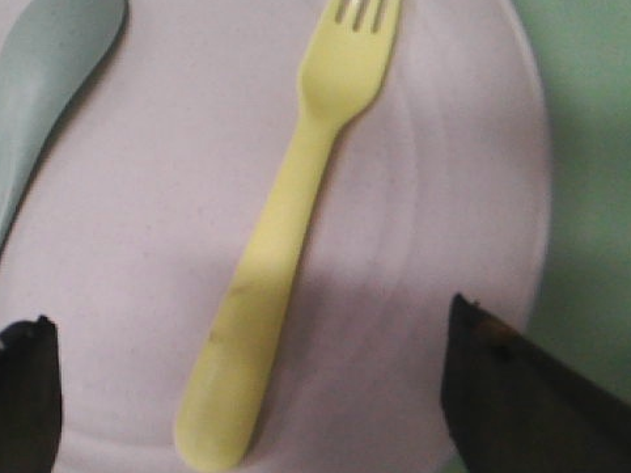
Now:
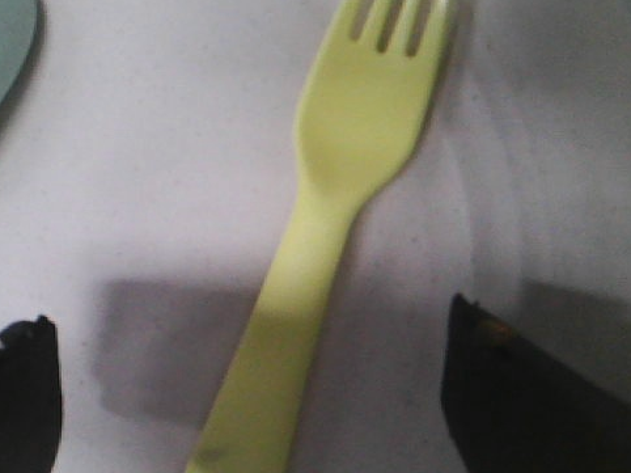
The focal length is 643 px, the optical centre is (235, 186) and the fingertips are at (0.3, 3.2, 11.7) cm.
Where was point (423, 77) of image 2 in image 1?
[383, 47]
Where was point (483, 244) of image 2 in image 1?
[423, 158]
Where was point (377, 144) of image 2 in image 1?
[352, 86]
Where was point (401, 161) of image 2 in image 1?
[368, 101]
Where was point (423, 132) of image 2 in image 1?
[383, 83]
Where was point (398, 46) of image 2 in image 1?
[366, 27]
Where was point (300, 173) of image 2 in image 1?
[300, 107]
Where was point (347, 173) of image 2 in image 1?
[332, 106]
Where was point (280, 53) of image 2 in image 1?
[289, 33]
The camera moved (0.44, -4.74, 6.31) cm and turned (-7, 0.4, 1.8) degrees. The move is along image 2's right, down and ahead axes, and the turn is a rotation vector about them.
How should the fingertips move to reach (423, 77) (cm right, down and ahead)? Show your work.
In image 1: (383, 47)
Lens distortion: small
Corrected for the turn = (383, 47) rotated by (7, -0.4, -1.8) degrees = (378, -42)
Shift in y = -42 - 77 = -119 px
Pixels from centre = -42 - 186 = -228 px
Depth = (focal length * move down - pixels from centre * move ahead) / shift = (643 * (-4.74) - (-228) * 6.31) / (-119) = (-3047.82 - (-1438.68)) / (-119) = -1609.14 / (-119) = 13.5 cm
Right of the camera = (x - centre x) * depth / focal length = (423 - 235) * 13.5 / 643 = 3.9 cm
Down from the camera = (y - centre y) * depth / focal length = (77 - 186) * 13.5 / 643 = -2.3 cm
From the fingertips = (right, down, depth) - fingertips = (3.9, -2.3, 13.5) - (0.3, 3.2, 11.7) = (3.6, -5.5, 1.8) cm
Between the fingers? no
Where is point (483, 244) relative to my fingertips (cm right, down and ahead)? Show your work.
In image 1: (423, 158)
Lens distortion: small
Corrected for the turn = (423, 158) rotated by (7, -0.4, -1.8) degrees = (418, 73)
Shift in y = 73 - 244 = -171 px
Pixels from centre = 73 - 186 = -113 px
Depth = (focal length * move down - pixels from centre * move ahead) / shift = (643 * (-4.74) - (-113) * 6.31) / (-171) = (-3047.82 - (-713.03)) / (-171) = -2334.79 / (-171) = 13.7 cm
Right of the camera = (x - centre x) * depth / focal length = (483 - 235) * 13.7 / 643 = 5.3 cm
Down from the camera = (y - centre y) * depth / focal length = (244 - 186) * 13.7 / 643 = 1.2 cm
From the fingertips = (right, down, depth) - fingertips = (5.3, 1.2, 13.7) - (0.3, 3.2, 11.7) = (5.0, -2.0, 2.0) cm
Between the fingers? no
